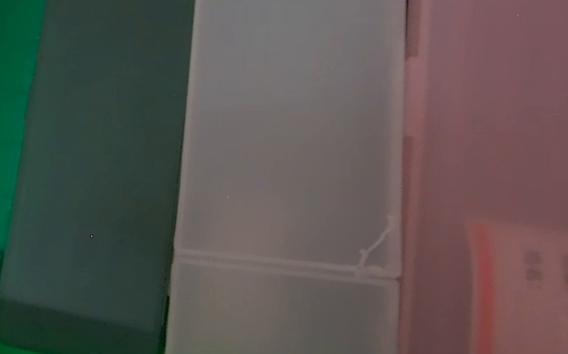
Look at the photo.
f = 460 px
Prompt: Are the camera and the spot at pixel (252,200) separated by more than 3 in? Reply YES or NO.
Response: YES

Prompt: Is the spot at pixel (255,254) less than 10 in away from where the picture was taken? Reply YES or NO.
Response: YES

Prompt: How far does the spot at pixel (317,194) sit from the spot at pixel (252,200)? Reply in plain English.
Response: Roughly 0.9 in in a straight line.

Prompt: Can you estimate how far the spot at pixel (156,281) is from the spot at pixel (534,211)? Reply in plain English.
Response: The distance is about 5.0 in.

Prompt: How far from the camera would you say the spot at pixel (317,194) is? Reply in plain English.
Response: About 6.6 in from the camera.

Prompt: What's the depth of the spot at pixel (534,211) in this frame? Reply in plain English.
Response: That's 6.9 in.

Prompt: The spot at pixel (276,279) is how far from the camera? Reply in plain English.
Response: Depth: 6.3 in.

